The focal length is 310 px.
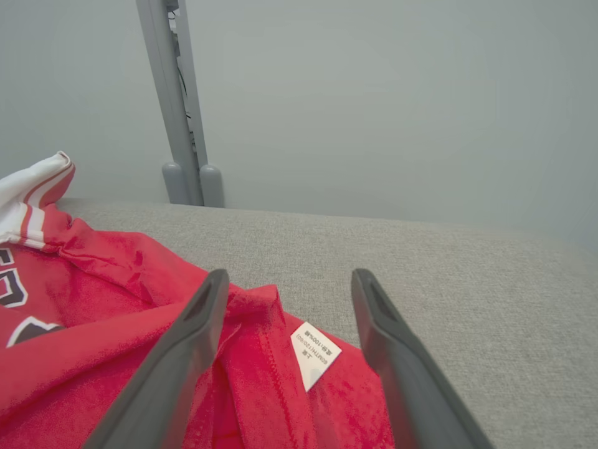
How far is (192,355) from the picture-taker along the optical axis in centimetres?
7.2

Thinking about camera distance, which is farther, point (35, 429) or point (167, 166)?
point (167, 166)

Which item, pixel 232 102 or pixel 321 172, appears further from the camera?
pixel 321 172

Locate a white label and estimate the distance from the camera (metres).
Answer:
(315, 356), 0.160 metres

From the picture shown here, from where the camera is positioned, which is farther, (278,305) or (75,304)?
(75,304)

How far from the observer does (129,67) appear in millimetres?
474

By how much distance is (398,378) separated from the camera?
0.070m

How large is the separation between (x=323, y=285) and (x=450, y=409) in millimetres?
156

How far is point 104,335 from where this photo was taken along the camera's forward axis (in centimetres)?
11.4

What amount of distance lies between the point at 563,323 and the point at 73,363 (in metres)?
0.279

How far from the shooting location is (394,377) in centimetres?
7.1

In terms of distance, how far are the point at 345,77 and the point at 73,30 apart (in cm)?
40.5

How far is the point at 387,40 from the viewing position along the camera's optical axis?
1.461 feet

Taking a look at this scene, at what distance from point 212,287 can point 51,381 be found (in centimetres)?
7.0

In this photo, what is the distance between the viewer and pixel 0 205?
21.6 centimetres

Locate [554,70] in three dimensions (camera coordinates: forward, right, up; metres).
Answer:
(0.454, 0.360, 0.217)

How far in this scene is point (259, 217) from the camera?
0.925 feet

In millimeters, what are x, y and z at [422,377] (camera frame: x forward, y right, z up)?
(68, 28, -34)
